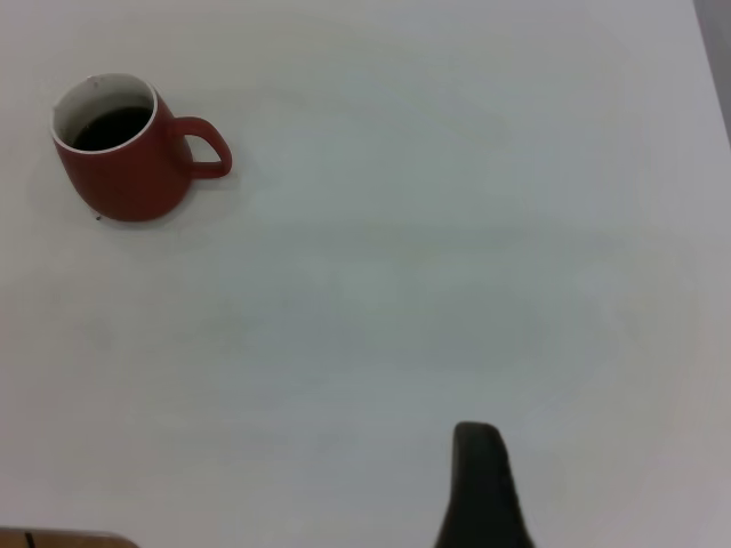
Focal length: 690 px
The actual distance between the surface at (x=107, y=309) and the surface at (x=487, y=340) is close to 28 cm.
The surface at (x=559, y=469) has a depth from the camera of 46 cm.
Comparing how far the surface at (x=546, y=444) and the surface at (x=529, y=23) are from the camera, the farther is the surface at (x=529, y=23).
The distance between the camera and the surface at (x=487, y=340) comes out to 51 cm.
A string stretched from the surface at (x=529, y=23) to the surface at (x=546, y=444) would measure 41 cm.
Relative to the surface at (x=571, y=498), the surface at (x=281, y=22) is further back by 22 cm.
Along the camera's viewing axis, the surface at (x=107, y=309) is 53 cm out.
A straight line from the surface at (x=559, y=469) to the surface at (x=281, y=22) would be 48 cm long.
